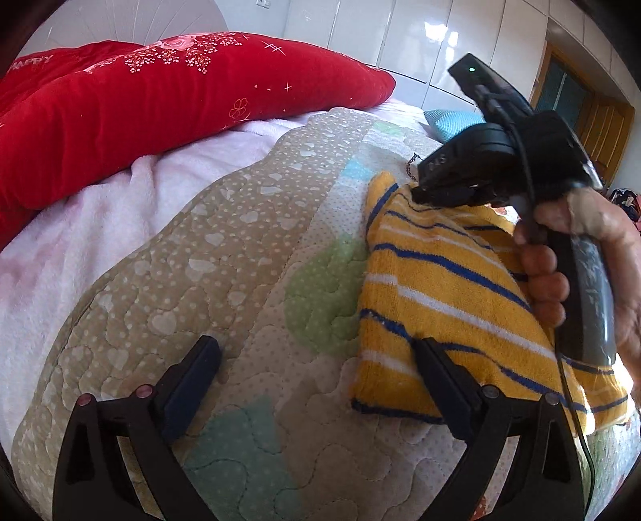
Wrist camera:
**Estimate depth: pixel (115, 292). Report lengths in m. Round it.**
0.10

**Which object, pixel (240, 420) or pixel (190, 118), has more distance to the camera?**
pixel (190, 118)

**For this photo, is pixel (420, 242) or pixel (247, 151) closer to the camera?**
pixel (420, 242)

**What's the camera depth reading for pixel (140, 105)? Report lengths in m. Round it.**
0.16

